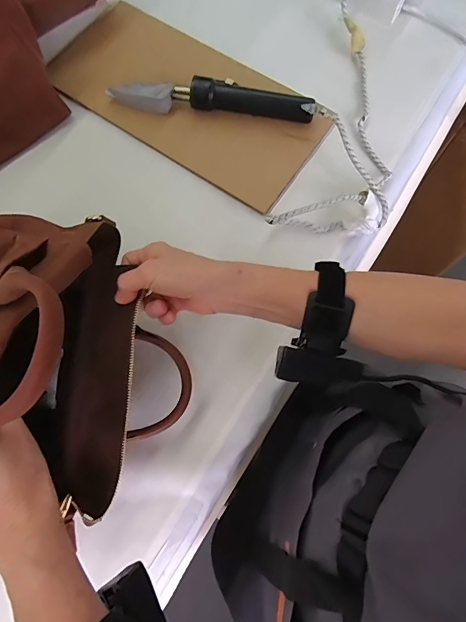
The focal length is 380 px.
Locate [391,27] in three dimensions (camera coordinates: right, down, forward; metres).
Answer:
(0.242, -0.432, 0.583)

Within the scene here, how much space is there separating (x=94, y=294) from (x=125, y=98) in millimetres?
313

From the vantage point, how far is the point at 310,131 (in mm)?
520

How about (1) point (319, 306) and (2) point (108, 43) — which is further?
(2) point (108, 43)

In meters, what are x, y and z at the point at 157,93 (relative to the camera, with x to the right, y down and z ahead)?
(-0.100, -0.290, 0.511)

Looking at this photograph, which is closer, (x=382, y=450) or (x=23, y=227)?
(x=382, y=450)

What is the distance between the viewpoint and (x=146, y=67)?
547 millimetres

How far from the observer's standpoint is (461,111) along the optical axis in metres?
0.731

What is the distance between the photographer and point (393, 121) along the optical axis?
2.000ft

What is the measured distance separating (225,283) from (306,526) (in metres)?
0.221

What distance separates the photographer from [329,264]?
12.74 inches

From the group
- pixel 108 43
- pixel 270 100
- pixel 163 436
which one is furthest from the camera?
pixel 108 43

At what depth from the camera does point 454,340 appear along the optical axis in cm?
27.2

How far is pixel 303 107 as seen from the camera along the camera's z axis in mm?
495

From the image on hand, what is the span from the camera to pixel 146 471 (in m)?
0.385

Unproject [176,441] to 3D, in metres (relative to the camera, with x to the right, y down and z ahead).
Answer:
(-0.059, 0.136, 0.395)

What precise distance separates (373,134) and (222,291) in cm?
47.2

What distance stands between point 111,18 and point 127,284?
0.468 m

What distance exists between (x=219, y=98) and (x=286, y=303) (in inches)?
13.34

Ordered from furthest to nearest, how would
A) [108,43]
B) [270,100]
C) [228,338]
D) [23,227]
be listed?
[108,43] > [270,100] > [228,338] > [23,227]

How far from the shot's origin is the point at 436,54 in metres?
0.564

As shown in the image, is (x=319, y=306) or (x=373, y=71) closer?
(x=319, y=306)

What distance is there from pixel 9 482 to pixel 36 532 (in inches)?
1.42
